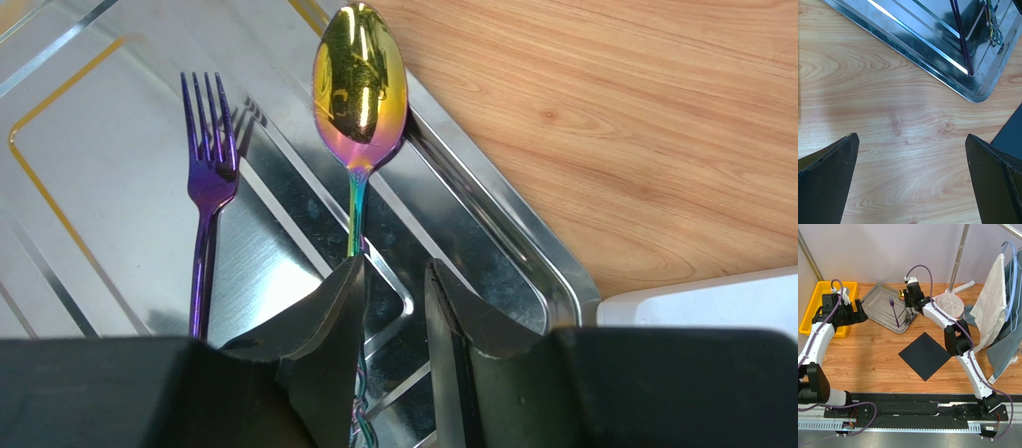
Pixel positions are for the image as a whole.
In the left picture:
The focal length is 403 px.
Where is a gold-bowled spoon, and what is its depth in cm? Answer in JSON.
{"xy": [360, 84], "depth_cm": 16.2}
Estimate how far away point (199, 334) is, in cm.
18.4
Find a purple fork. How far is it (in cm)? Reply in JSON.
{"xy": [208, 177], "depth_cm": 19.0}
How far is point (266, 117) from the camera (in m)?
0.193
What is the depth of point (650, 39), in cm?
18.4
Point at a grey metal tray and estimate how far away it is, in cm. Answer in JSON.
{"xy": [94, 187], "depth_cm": 19.6}
